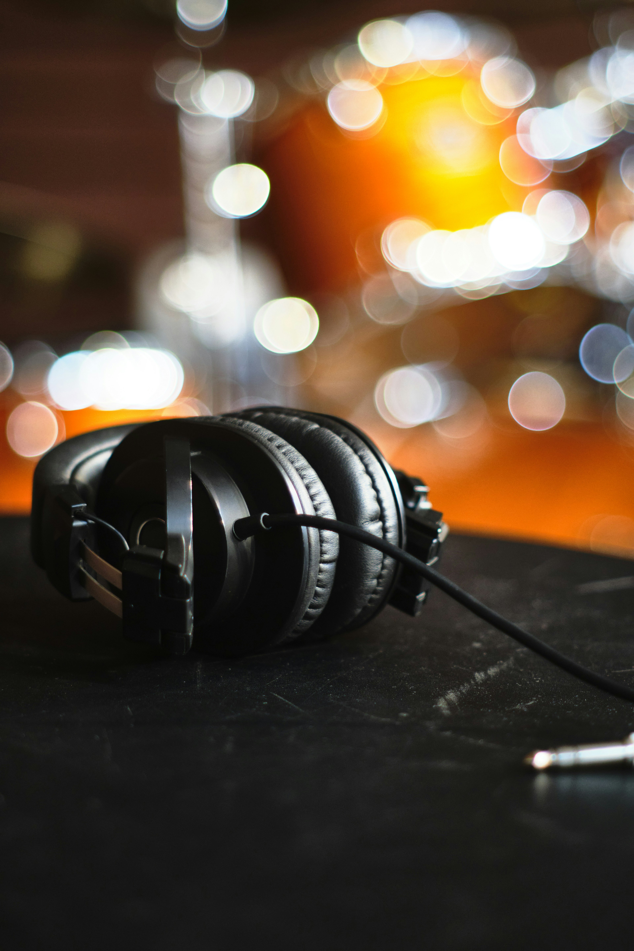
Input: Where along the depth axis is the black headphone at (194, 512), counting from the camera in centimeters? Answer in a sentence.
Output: The z-distance from the camera to the black headphone at (194, 512) is 39.1 centimeters.
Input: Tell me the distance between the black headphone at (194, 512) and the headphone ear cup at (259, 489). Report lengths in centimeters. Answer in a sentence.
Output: A straight line from the black headphone at (194, 512) to the headphone ear cup at (259, 489) would be 2.8 centimeters long.
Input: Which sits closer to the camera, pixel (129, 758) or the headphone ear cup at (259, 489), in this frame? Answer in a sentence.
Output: For pixel (129, 758) versus the headphone ear cup at (259, 489), closer to the camera is pixel (129, 758).
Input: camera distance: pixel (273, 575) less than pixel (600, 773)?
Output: No
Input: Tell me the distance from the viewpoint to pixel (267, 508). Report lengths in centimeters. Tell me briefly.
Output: Pixel (267, 508) has a depth from the camera of 39.4 centimeters.
